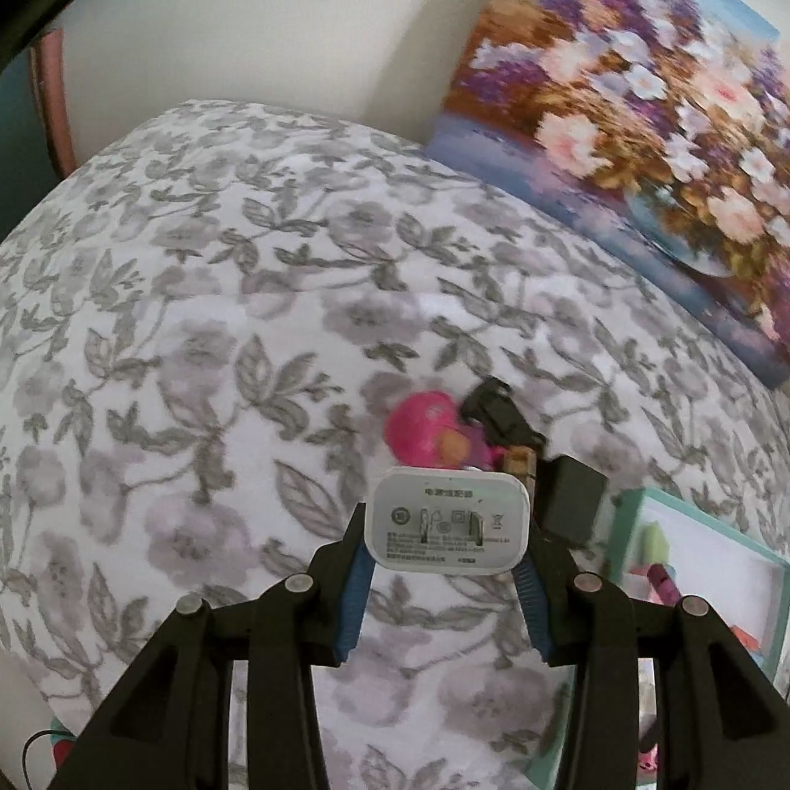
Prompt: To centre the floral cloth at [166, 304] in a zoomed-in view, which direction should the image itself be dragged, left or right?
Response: Right

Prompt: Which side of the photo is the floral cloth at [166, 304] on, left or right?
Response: Left

